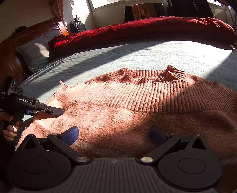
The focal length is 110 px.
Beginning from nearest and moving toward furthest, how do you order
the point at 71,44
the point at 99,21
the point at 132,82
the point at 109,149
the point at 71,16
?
the point at 109,149 → the point at 132,82 → the point at 71,44 → the point at 71,16 → the point at 99,21

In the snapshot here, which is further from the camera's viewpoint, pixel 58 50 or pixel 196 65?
pixel 58 50

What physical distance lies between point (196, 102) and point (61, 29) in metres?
1.799

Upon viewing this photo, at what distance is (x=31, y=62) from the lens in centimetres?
82.3

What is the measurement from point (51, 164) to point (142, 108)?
0.485 ft

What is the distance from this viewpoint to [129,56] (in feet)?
1.361

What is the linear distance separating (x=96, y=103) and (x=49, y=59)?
1145 millimetres

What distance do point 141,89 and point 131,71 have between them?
0.092 m

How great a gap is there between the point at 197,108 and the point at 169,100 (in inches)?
1.96

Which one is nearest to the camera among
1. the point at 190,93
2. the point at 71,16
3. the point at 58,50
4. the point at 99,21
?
the point at 190,93

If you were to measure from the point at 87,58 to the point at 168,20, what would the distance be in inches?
23.68

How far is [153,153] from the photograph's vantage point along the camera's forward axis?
6.3 cm

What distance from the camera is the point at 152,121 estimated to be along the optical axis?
0.477ft

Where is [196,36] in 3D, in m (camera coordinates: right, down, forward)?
(0.533, -0.423, 0.467)

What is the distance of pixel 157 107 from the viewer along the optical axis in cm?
16.2

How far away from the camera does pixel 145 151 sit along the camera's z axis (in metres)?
0.113

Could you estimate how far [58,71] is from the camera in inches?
21.36

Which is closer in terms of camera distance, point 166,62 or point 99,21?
point 166,62

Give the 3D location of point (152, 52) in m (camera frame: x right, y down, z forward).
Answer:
(0.154, -0.202, 0.400)

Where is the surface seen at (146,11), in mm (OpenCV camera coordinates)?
(479, -1362, 1193)

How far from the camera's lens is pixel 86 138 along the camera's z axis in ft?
0.486

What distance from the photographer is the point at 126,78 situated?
0.260 m

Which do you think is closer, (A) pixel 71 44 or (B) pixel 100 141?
(B) pixel 100 141
